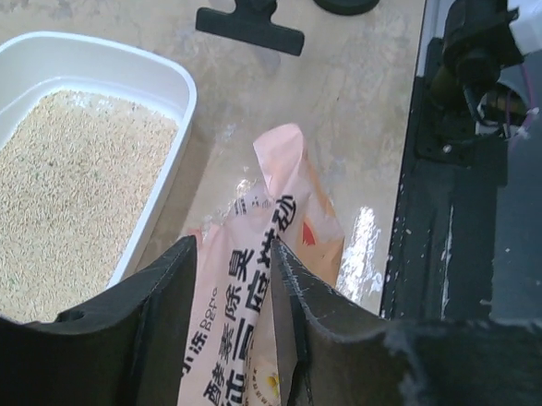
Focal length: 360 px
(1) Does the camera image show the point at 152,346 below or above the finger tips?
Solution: below
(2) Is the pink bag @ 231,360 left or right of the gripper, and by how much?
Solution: 0.2 inches to the left
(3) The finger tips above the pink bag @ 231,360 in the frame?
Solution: yes
